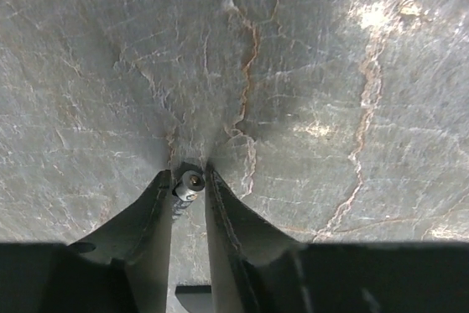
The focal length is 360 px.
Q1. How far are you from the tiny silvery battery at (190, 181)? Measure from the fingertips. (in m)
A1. 0.004

